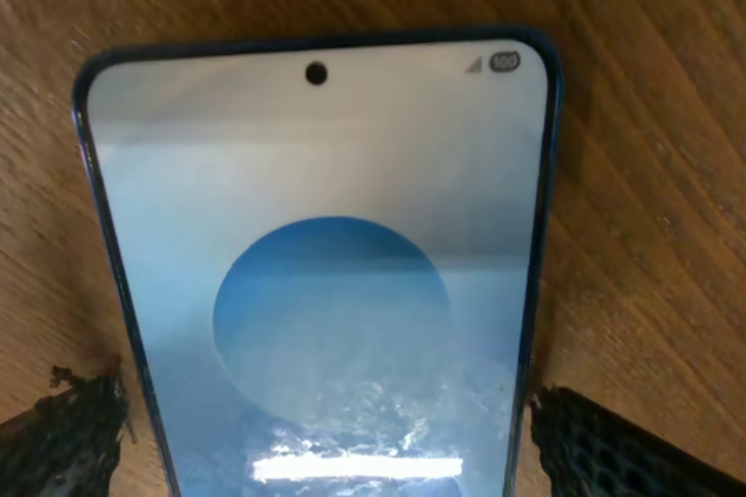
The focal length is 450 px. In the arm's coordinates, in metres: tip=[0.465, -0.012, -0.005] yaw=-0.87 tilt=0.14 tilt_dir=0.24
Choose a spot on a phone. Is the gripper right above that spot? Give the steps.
Phone: pixel (319, 170)
Going straight down, the gripper lands at: (333, 407)
Offset right in the image ≈ -0.003 m
Offset up in the image ≈ 0.051 m
Image right, in the arm's axes = (cos(yaw), sin(yaw)) = (cos(-0.87), sin(-0.87)) = (0.645, -0.764)
Image up, in the arm's axes = (-sin(yaw), cos(yaw)) = (0.764, 0.645)
Move = offset right · image right + offset up · image up = -0.003 · (0.645, -0.764) + 0.051 · (0.764, 0.645) = (0.037, 0.035) m
Target = tip + move = (0.465, -0.012) + (0.037, 0.035) = (0.502, 0.023) m
Distance to move = √(0.037² + 0.035²) = 0.051 m
Lined up (within 0.02 m)? 0.051 ≥ 0.02, so no
